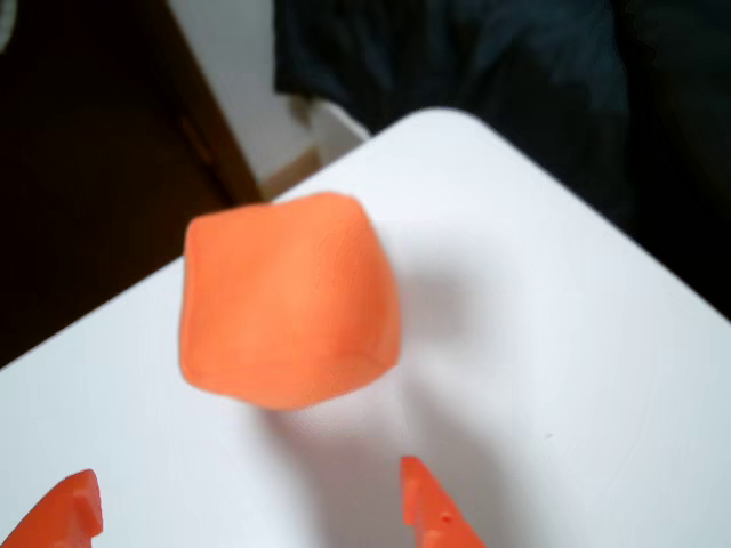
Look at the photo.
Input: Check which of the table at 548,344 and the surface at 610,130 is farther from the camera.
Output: surface at 610,130
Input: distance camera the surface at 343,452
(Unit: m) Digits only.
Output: 0.155
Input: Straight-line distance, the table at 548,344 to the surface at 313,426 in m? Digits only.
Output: 0.103
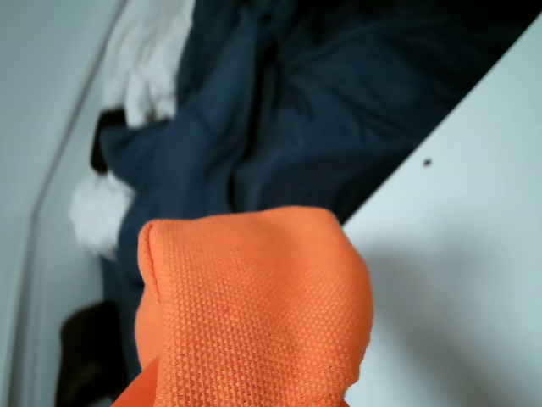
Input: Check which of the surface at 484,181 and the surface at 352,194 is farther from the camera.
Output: surface at 352,194
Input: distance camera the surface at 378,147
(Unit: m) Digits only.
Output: 0.379
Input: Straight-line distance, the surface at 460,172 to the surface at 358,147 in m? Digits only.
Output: 0.140
